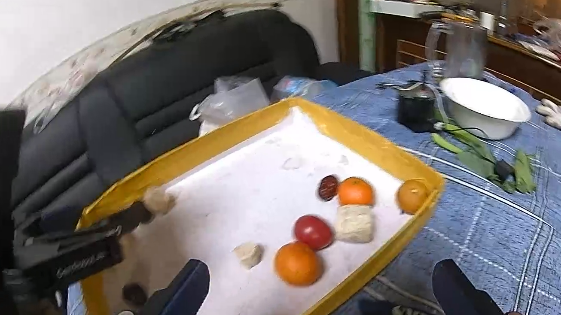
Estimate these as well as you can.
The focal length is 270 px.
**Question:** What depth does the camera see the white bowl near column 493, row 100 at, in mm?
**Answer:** 353 millimetres

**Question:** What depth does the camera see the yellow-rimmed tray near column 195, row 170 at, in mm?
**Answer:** 295 millimetres

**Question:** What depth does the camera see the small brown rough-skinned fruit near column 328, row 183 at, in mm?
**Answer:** 260 millimetres

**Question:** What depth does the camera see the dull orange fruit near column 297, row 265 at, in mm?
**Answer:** 181 millimetres

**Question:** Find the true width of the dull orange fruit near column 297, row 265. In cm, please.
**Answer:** 3.5 centimetres

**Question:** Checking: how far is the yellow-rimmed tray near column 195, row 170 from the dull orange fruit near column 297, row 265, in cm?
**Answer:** 19.2 centimetres

